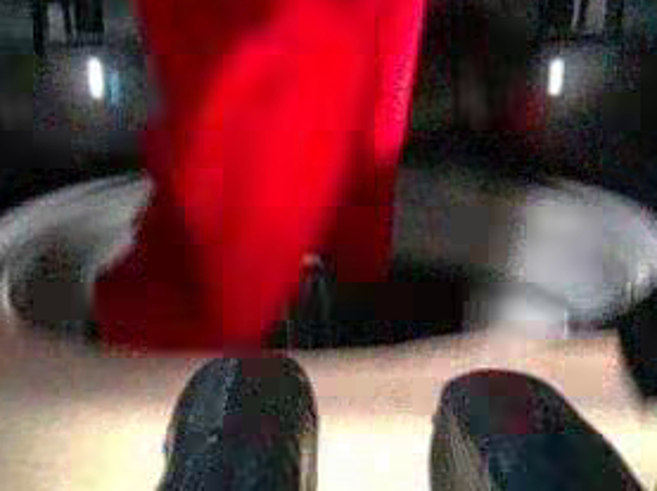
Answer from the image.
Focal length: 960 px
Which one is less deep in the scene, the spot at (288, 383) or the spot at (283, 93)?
The spot at (288, 383)

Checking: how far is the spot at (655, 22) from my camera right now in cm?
64.3 cm

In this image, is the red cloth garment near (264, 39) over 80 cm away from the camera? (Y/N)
N

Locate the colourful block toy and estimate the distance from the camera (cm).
No colourful block toy visible

